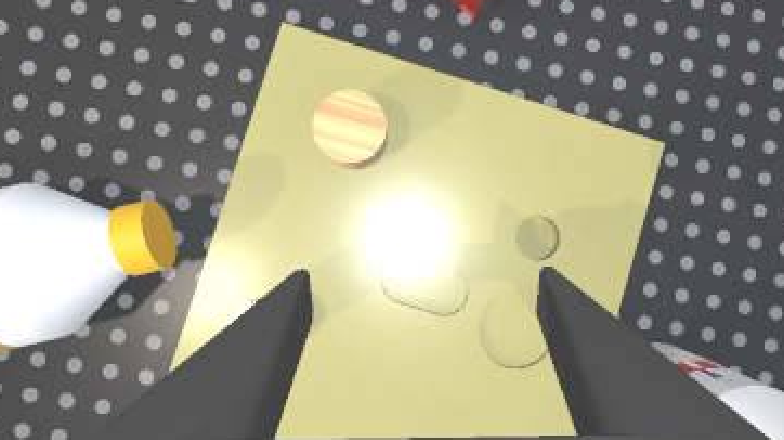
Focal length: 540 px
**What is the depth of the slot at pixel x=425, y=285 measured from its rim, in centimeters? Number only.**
0.4

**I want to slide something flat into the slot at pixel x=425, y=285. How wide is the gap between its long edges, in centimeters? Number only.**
2.3

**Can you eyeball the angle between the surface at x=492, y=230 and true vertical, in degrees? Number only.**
90

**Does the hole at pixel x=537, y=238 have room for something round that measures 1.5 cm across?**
yes

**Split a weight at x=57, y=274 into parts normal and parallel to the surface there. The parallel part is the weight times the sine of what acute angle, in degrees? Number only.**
39

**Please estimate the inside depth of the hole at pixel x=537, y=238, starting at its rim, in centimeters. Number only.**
0.7

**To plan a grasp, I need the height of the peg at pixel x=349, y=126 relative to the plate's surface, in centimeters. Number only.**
2.6

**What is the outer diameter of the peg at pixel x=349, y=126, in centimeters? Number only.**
3.2

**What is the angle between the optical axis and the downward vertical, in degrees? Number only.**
1

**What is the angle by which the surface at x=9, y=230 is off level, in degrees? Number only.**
40

